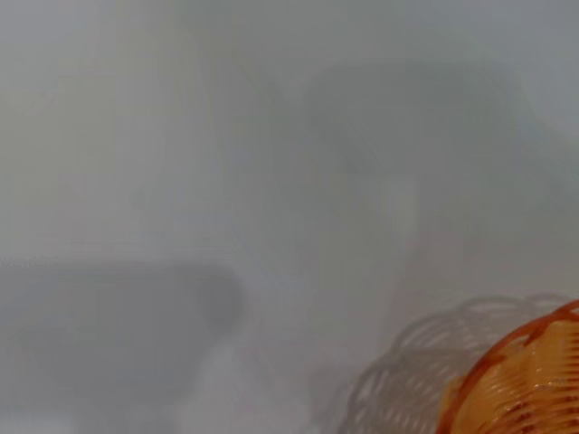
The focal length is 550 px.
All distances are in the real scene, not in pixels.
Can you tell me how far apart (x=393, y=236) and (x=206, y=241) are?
2.91 inches

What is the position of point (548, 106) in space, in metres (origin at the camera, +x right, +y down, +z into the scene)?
(0.125, -0.054, 0.262)

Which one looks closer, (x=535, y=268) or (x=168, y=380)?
(x=168, y=380)

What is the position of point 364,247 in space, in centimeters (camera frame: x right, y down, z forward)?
(3.1, 1.1, 21.5)

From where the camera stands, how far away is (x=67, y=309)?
7.16 inches

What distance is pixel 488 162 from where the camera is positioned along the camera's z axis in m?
0.243

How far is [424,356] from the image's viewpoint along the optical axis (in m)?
0.205

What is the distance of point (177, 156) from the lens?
0.210m

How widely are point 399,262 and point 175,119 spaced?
104mm

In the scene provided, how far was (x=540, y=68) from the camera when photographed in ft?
0.884

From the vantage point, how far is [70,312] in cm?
18.2

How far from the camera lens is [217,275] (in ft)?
0.648

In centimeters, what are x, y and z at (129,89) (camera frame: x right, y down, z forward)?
(-5.9, -5.1, 21.5)

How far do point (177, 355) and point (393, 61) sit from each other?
159 mm

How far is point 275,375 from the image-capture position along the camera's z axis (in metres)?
0.190

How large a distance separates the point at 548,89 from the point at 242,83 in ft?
0.488

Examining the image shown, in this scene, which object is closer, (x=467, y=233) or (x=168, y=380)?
(x=168, y=380)

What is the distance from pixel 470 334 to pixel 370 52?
5.07 inches

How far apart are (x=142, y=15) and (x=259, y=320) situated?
0.133 m

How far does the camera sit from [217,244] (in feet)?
0.661
